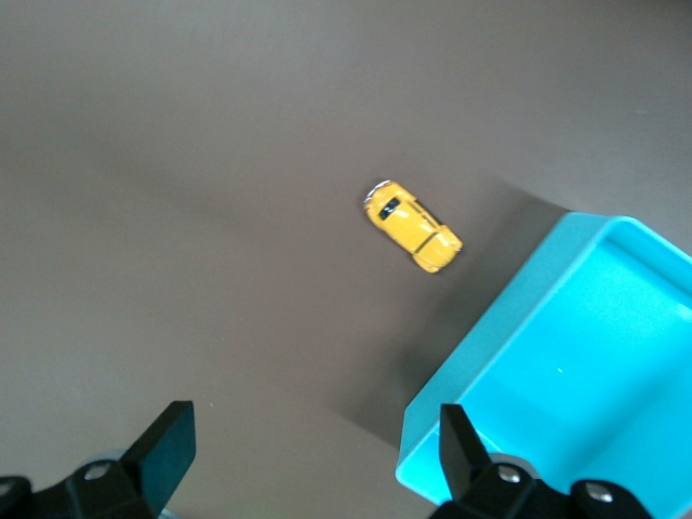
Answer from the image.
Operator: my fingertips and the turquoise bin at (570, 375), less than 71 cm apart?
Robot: Yes.
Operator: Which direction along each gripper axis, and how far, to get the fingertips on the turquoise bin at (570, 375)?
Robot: Right 26.4 cm, down 10.4 cm and forward 29.3 cm.
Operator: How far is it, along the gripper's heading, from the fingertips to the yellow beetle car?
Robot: About 26.1 cm.
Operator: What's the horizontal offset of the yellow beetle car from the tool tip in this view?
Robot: Right 5.9 cm.
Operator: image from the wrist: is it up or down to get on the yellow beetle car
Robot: Up.
